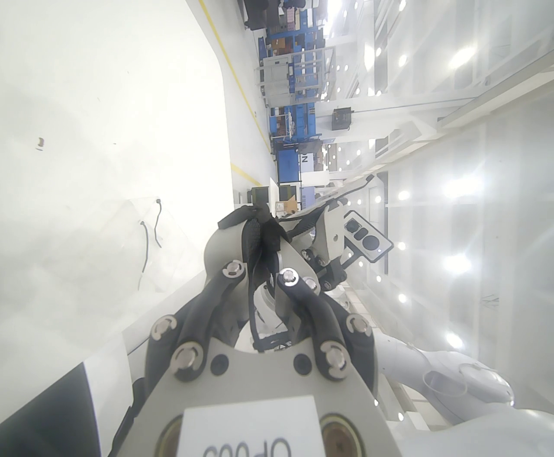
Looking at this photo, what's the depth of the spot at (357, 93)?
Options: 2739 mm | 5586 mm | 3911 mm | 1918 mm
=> 5586 mm
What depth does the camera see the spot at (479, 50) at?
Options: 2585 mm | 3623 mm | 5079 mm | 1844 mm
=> 3623 mm
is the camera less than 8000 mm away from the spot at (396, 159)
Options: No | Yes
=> Yes
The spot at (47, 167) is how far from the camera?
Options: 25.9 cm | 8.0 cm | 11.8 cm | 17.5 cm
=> 17.5 cm
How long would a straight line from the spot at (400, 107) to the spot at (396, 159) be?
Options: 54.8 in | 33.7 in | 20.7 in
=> 54.8 in
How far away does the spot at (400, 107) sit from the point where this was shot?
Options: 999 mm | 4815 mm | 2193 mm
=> 4815 mm
